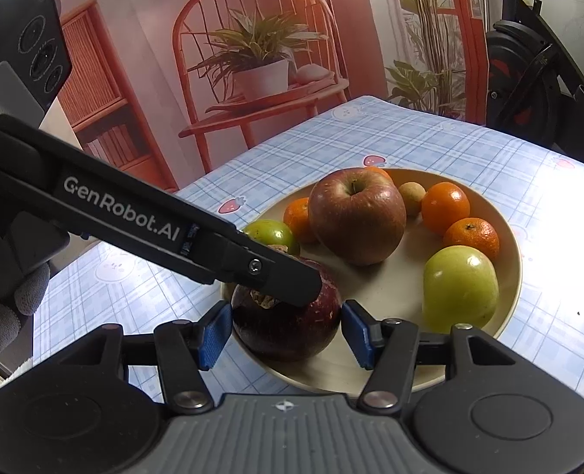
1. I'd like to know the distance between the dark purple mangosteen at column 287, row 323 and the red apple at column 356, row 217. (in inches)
3.1 in
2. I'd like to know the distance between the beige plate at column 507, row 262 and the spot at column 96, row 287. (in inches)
14.0 in
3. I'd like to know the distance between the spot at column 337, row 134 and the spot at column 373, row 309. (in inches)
11.0 in
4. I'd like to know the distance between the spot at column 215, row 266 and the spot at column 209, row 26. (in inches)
29.6 in
